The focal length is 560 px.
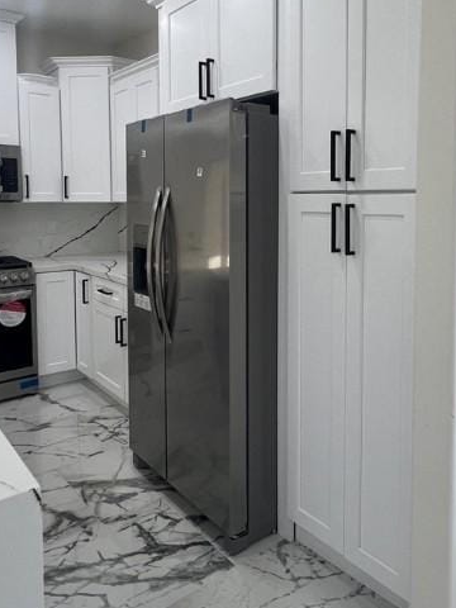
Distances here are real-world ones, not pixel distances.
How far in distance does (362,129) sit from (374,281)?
0.48 m

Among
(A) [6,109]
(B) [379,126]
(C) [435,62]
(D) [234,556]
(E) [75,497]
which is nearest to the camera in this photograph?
(C) [435,62]

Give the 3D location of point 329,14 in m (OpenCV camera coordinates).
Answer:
(0.33, -0.95, 1.71)

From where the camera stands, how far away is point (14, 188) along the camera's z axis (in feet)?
12.6

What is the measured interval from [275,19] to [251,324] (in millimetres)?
1129

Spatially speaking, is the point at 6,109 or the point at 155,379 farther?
the point at 6,109

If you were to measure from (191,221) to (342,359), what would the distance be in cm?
78

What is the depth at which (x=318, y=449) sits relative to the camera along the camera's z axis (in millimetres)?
2040

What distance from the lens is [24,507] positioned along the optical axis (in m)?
0.93

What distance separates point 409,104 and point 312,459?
50.3 inches

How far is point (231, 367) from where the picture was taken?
205 cm

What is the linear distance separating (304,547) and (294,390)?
2.00 feet

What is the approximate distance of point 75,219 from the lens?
14.8 feet

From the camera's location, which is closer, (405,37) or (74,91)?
(405,37)

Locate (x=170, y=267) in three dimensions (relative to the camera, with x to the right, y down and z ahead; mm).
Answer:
(-233, -153, 2295)

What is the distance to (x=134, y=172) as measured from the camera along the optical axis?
2562 mm

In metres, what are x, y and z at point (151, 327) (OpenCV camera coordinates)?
(-0.34, 0.10, 2.54)

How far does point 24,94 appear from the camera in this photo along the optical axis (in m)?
3.87

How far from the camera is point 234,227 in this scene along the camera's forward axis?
1.95 m

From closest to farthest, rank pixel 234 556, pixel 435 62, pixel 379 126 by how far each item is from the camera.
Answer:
pixel 435 62
pixel 379 126
pixel 234 556

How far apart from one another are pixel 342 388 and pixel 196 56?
155 cm

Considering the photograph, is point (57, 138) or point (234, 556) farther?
point (57, 138)

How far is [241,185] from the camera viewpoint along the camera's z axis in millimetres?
1945
